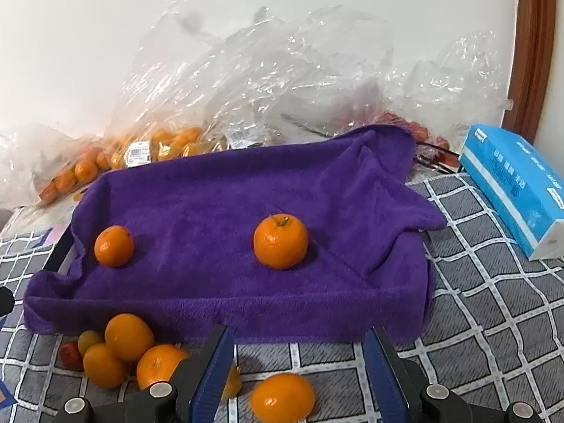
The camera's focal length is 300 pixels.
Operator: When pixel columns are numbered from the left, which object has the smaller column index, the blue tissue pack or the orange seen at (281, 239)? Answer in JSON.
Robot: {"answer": "the orange"}
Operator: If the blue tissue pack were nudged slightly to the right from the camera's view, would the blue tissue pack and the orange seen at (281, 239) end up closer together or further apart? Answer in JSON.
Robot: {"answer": "further apart"}
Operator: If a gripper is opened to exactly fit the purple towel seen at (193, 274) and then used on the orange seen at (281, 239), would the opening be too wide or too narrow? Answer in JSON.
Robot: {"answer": "too wide"}
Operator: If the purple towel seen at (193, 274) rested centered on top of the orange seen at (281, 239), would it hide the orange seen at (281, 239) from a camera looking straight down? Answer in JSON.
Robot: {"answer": "yes"}
